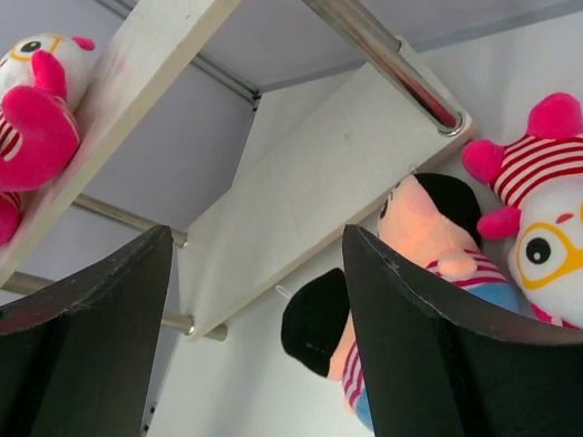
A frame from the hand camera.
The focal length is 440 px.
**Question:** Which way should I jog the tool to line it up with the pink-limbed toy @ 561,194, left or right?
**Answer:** Right, judging by the image.

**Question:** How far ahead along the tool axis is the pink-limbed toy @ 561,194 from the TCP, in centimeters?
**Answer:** It's 12.5 centimeters.

